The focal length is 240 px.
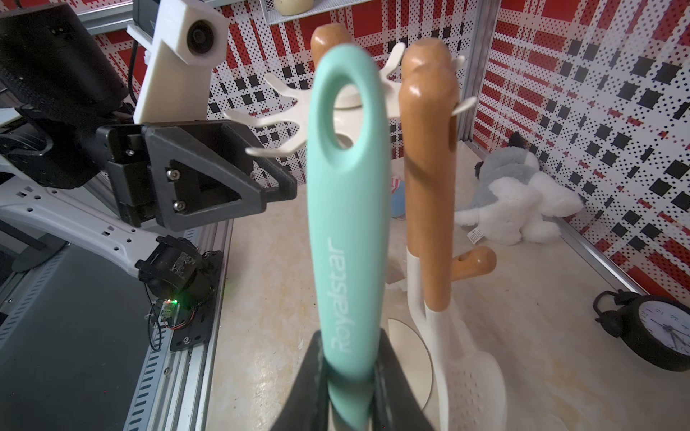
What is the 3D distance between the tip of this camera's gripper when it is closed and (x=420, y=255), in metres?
0.061

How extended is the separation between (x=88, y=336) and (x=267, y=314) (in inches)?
15.21

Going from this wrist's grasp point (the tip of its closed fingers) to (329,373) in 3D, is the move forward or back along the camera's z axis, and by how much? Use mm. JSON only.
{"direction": "back", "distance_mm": 18}

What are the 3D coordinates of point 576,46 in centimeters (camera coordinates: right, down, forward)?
(40.8, -27.6, 42.9)

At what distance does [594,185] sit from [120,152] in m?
0.702

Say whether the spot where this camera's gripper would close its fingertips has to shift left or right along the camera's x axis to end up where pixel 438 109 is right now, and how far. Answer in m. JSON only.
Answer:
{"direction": "right", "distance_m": 0.030}

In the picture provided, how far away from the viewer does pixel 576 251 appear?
1.554ft

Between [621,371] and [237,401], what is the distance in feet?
1.896

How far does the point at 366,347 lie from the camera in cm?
7.8

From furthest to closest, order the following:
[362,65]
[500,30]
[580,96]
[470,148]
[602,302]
[470,148] → [500,30] → [580,96] → [602,302] → [362,65]

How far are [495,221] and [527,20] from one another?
40.1 centimetres

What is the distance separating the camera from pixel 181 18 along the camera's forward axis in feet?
0.466

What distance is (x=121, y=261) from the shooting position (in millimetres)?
381

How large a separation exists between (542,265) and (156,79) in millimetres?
609

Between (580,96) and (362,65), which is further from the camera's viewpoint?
(580,96)

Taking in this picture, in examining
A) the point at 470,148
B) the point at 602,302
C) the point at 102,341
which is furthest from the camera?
the point at 470,148

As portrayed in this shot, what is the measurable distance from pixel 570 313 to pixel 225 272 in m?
0.672

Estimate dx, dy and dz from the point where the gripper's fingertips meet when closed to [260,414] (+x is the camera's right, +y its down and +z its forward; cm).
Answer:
(-13.6, 24.2, 27.9)

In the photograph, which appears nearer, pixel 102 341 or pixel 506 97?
pixel 102 341

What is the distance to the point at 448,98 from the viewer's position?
81 mm

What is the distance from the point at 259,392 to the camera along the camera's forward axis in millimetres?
394

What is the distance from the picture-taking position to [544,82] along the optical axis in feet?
1.649

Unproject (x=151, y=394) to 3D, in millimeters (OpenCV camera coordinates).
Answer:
(-331, 289, 408)

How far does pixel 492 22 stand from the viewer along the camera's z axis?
22.53 inches

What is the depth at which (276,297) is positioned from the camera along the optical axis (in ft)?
1.633

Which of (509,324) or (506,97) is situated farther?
(506,97)

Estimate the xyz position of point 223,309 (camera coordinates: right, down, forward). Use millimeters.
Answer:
(-254, 187, 497)
